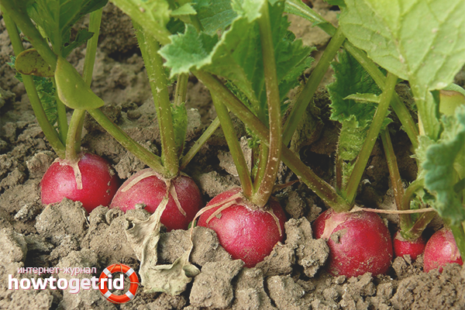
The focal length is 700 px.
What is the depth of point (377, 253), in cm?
24.1
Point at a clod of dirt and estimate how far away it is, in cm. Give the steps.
Pixel: (199, 249)
Edges: (158, 245), (224, 249)
Size in the image = √((224 − 158)² + (249 − 245)²) = 66 px
Physical size ≈ 2.2 cm
Distance = focal length × physical size ÷ size in the image = 700 × 2.2 ÷ 66 = 23.3 cm
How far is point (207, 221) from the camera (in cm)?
24.5
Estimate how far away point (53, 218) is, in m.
0.25
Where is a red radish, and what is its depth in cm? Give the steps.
Pixel: (156, 193)
Edges: (119, 187), (201, 206)
Size in the image = √((201 − 119)² + (206 − 187)²) = 84 px
Physical size ≈ 3.1 cm
Distance = focal length × physical size ÷ size in the image = 700 × 3.1 ÷ 84 = 25.8 cm
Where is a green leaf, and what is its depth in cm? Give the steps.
Pixel: (349, 87)
Edges: (341, 53), (362, 127)
Size in the image = √((362 − 341)² + (127 − 53)²) = 77 px
Physical size ≈ 2.7 cm
Distance = focal length × physical size ÷ size in the image = 700 × 2.7 ÷ 77 = 24.5 cm
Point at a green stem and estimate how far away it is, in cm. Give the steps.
Pixel: (159, 98)
Edges: (132, 20), (174, 175)
Size in the image = √((174 − 132)² + (175 − 20)²) = 161 px
Physical size ≈ 5.5 cm
Distance = focal length × physical size ÷ size in the image = 700 × 5.5 ÷ 161 = 23.9 cm
